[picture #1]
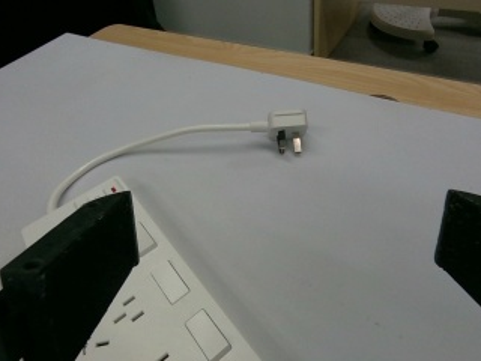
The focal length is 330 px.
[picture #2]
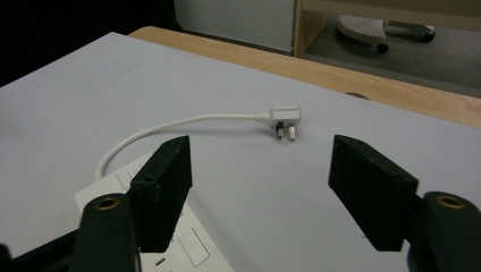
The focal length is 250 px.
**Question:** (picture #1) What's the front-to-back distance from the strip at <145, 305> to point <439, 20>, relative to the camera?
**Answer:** approx. 1.432 meters

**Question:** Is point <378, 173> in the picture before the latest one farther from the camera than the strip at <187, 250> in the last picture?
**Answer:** yep

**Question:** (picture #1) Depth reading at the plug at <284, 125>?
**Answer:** approx. 0.292 meters

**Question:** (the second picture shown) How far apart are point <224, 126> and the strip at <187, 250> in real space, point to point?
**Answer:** approx. 0.166 meters

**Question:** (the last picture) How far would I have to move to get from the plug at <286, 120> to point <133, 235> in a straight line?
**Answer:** approx. 0.247 meters

